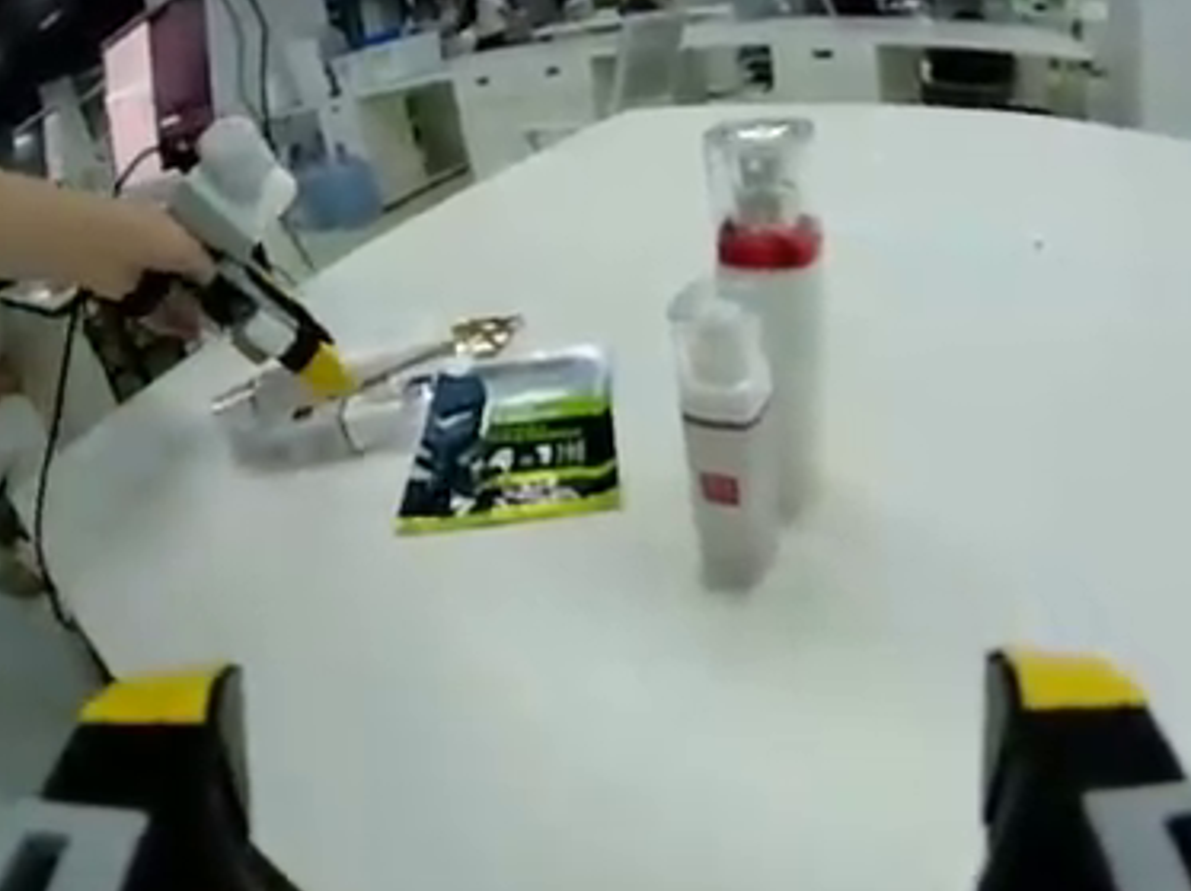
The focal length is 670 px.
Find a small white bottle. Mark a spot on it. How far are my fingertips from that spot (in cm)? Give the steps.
Where the fingertips would meet: at (669, 639), depth ≈ 12.8 cm
Small white bottle: at (723, 368), depth ≈ 21.5 cm
Forward = object depth − fingertip depth = 21.5 − 12.8 = 8.7 cm
Right of the fingertips ≈ 2.4 cm
Down from the fingertips ≈ -5.5 cm
Straight-line distance = √(forward² + right² + down²) = √(8.7² + 2.4² + (-5.5)²) = 10.6 cm
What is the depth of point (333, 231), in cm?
354.1
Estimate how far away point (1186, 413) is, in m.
0.27
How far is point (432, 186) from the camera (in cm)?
387.4
